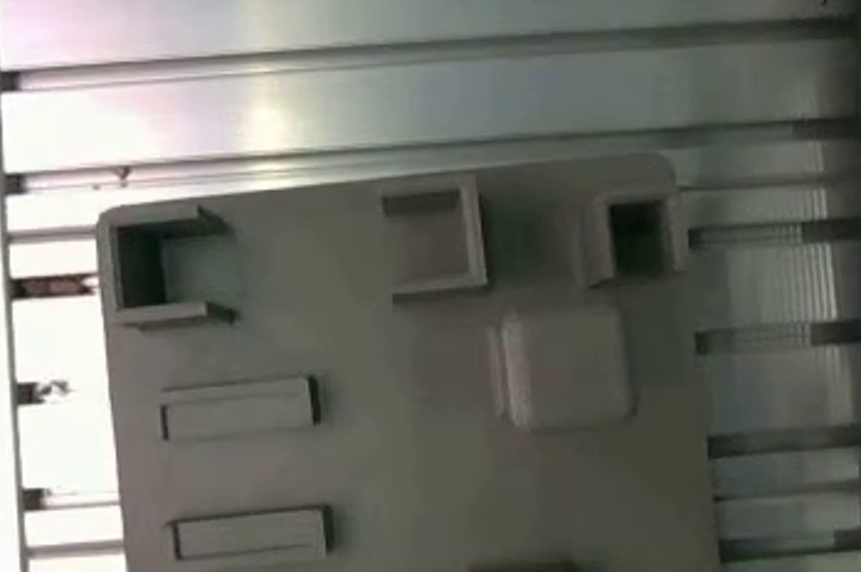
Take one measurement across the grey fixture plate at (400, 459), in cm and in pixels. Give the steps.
True size ≈ 21.8 cm
Opposite edges: (119, 489), (706, 428)
Apparent size = √((706 - 119)² + (489 - 428)²) = 590 px
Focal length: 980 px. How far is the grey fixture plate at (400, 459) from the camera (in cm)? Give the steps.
Depth = focal length × true size / apparent size = 980 × 21.8 / 590 = 36.2 cm
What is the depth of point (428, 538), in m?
0.358
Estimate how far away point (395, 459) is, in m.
0.359
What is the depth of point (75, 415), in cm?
36.5
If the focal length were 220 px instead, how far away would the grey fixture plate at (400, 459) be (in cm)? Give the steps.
Depth = focal length × true size / apparent size = 220 × 21.8 / 590 = 8.1 cm
